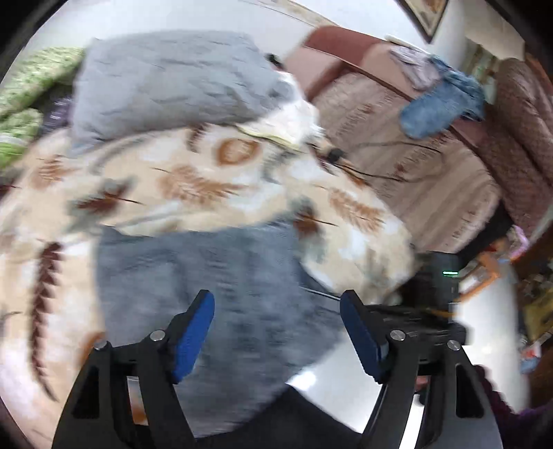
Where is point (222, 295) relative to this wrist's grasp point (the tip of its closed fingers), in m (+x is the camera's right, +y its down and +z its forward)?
(-0.053, 0.024, 0.072)

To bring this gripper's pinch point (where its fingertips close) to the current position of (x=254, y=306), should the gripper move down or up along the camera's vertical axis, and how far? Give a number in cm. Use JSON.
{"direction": "down", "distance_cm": 3.9}

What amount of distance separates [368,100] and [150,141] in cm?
72.2

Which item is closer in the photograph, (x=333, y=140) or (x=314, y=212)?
(x=314, y=212)

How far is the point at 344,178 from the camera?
551 mm

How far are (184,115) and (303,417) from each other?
0.643m

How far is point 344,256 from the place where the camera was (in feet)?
1.227

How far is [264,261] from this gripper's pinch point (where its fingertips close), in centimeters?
13.0

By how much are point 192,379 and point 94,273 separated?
0.183 metres

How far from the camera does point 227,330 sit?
0.608 ft

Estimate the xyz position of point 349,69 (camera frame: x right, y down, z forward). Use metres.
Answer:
(0.326, -0.735, 0.666)

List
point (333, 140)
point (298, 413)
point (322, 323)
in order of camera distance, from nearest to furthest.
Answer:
point (298, 413), point (322, 323), point (333, 140)

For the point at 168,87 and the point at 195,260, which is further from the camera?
the point at 168,87

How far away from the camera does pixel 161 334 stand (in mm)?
71

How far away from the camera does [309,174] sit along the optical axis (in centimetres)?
50.8

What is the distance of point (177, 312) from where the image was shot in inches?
7.01

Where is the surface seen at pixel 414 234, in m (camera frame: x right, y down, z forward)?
(0.386, -0.009, 0.499)

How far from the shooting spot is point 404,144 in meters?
0.520

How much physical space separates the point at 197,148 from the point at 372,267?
466mm

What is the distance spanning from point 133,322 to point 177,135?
1.505ft

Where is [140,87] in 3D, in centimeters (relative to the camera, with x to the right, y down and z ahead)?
(-32.5, -36.0, 33.5)

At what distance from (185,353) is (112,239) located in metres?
0.204

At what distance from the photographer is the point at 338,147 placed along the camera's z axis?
0.671 metres

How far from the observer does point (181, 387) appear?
0.473 feet

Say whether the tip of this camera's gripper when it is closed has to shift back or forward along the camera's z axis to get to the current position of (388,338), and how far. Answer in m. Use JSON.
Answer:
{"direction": "back", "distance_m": 0.058}

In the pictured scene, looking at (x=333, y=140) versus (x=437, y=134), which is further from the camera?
(x=333, y=140)

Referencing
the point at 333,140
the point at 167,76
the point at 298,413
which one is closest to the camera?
the point at 298,413
